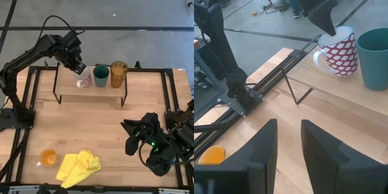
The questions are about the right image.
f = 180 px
[INFO] the held mug @ [338, 51] gripper-relative location: Right: 131 mm, up: 12 mm, forward: 318 mm.
